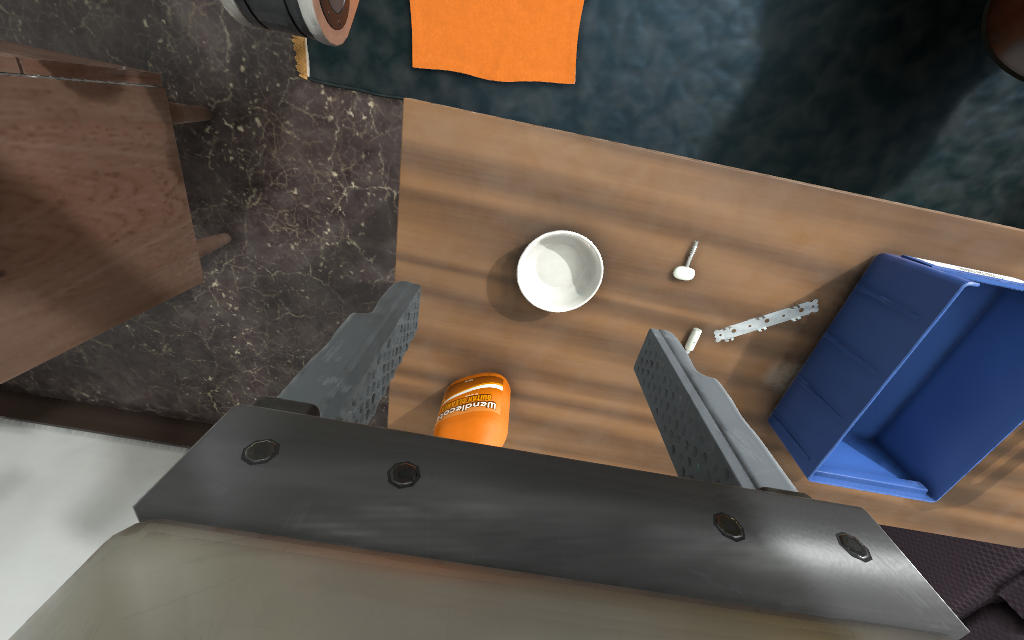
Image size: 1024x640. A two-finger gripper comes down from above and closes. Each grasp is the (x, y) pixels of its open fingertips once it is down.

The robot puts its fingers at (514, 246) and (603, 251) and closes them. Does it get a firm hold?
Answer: Yes

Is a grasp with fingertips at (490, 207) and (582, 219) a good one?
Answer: No

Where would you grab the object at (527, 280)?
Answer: [[515, 246], [604, 254]]

